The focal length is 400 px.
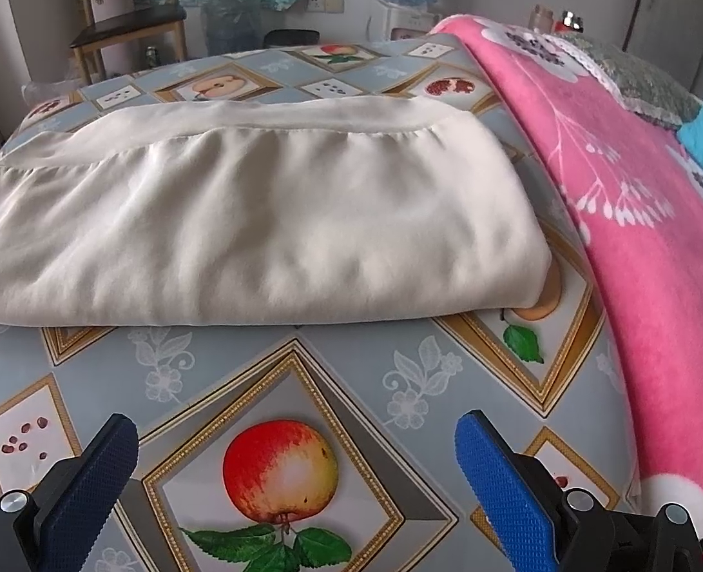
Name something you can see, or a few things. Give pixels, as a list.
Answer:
- pink blanket (674, 274)

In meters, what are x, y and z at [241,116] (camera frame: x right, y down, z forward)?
(-0.090, -0.146, 0.307)

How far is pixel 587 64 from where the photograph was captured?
568 millimetres

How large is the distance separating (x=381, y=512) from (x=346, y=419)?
5.1cm

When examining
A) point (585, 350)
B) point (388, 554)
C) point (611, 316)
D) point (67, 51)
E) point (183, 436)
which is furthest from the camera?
point (67, 51)

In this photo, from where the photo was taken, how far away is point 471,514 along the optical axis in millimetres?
165

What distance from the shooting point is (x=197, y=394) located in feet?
0.628

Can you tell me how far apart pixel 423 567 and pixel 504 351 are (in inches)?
5.14

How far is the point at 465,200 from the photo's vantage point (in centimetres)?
26.6

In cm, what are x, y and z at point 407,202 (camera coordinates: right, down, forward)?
(3.9, -5.6, 26.4)

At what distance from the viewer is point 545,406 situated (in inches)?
7.86

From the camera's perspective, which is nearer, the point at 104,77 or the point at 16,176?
the point at 16,176

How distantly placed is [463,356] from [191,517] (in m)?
0.170

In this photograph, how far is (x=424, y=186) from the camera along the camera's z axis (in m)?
0.280

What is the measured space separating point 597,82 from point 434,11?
138.8cm

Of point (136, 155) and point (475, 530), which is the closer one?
point (475, 530)

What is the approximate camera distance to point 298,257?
225 millimetres

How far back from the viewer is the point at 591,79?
0.552 meters
